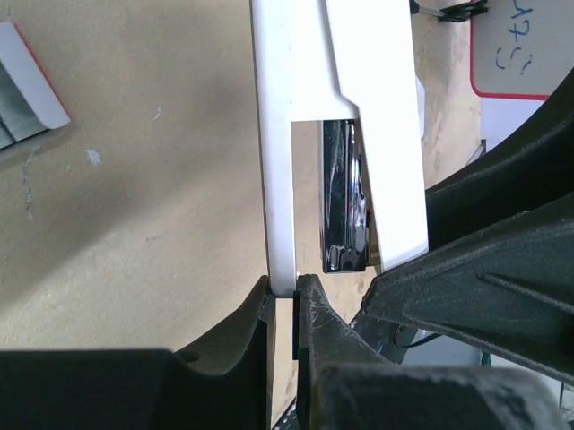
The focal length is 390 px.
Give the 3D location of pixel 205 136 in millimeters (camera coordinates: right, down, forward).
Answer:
(-43, -42, 212)

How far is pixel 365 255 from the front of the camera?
135mm

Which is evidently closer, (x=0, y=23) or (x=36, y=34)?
(x=0, y=23)

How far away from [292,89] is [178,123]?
0.11 m

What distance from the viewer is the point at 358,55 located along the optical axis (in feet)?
0.34

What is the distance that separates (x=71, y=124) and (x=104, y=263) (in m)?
0.06

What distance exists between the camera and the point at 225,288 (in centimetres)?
23.6

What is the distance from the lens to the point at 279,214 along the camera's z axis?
114 millimetres

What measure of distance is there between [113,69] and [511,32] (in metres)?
0.41

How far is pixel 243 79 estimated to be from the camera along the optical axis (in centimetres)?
22.7

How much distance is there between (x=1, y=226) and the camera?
146 millimetres

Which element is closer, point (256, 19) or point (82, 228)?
point (256, 19)

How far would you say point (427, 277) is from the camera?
117 millimetres

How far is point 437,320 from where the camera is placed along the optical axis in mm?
124

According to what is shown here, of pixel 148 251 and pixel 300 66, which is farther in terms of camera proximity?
pixel 148 251

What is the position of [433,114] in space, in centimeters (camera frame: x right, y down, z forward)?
(18.3, -12.6, 46.9)

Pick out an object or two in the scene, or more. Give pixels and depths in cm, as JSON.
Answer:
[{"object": "open tray", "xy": [30, 76], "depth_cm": 13.5}, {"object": "dark shiny magazine", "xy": [344, 197], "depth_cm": 12.8}]

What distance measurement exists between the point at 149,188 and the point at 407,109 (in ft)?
0.43
